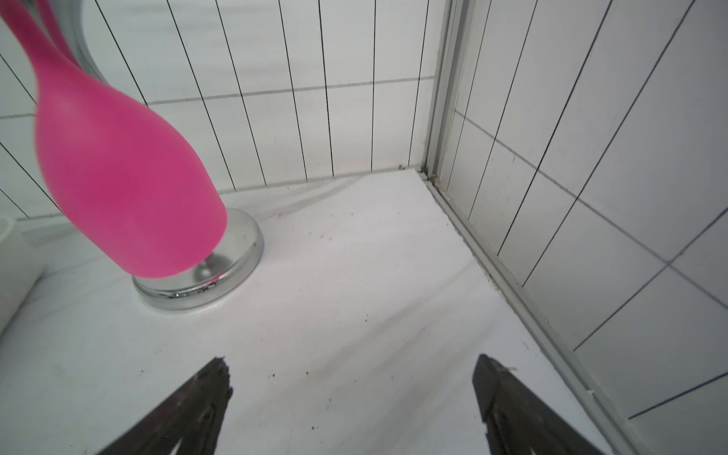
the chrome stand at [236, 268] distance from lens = 0.297 metres
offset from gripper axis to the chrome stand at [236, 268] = 0.139 metres to the left and 0.084 metres down
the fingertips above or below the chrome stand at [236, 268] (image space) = below
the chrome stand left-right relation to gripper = left
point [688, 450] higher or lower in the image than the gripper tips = lower
